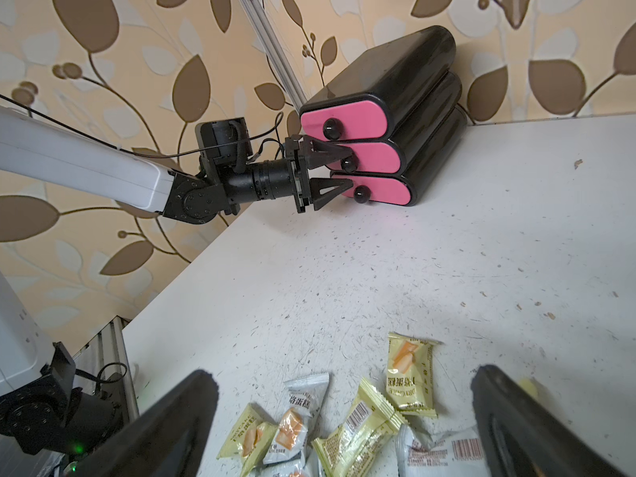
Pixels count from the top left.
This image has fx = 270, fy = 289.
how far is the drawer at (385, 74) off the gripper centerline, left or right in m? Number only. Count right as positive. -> 0.062
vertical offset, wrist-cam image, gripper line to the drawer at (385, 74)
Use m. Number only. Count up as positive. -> 0.107
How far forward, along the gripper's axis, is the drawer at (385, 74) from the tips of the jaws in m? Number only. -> 0.356
